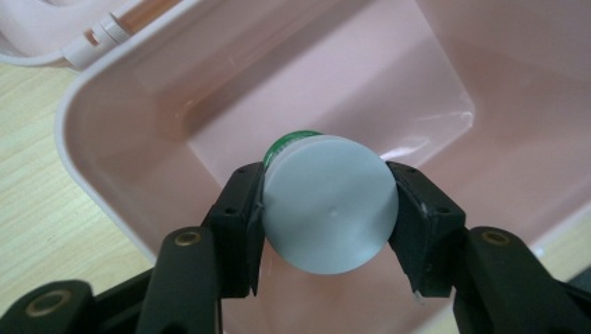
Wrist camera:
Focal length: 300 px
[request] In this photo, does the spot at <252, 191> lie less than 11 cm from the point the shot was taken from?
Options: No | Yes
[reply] Yes
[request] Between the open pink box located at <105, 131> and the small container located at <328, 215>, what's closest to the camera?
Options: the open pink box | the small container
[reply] the small container
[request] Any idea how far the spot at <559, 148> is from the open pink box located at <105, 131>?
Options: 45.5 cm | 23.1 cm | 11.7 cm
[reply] 23.1 cm
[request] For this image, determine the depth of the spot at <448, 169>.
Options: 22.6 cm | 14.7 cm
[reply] 22.6 cm
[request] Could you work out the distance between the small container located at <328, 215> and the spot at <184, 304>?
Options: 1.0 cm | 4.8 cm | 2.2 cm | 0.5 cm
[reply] 4.8 cm
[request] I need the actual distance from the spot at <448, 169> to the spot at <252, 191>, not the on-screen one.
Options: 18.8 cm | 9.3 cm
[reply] 18.8 cm
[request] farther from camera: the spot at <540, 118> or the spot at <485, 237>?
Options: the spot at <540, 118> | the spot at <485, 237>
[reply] the spot at <540, 118>
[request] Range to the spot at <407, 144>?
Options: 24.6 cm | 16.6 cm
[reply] 24.6 cm
